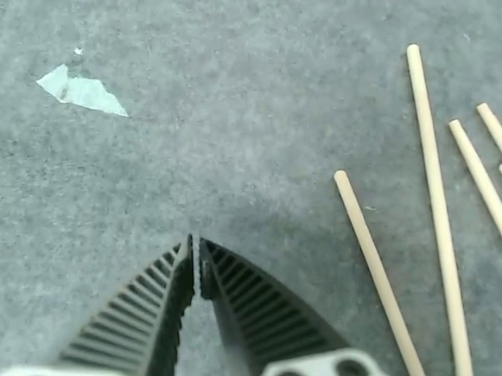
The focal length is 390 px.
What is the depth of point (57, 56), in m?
0.166
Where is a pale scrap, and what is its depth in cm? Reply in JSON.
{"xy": [81, 92], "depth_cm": 16.3}
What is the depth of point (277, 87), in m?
0.168
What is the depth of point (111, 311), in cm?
9.7
